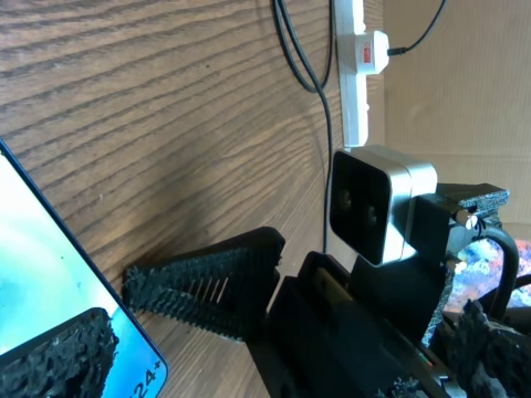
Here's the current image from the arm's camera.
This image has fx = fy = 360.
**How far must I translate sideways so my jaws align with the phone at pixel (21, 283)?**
8.5 cm to the left

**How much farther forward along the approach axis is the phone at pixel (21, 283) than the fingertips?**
1.9 cm

